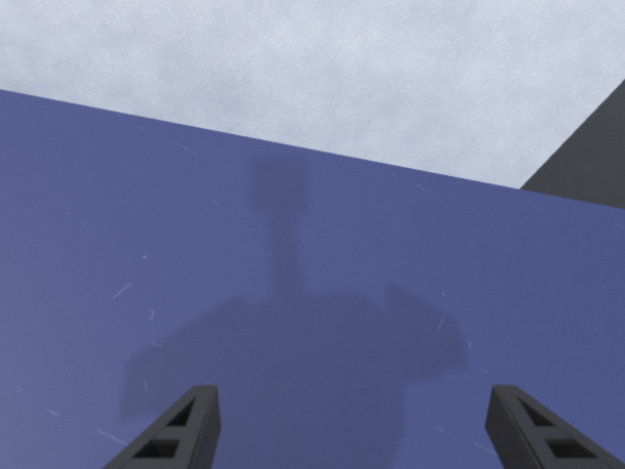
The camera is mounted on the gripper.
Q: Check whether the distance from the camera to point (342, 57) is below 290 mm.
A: no
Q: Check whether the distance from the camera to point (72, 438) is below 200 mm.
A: yes
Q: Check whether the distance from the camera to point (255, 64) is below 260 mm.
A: no
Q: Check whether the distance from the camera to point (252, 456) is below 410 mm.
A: yes
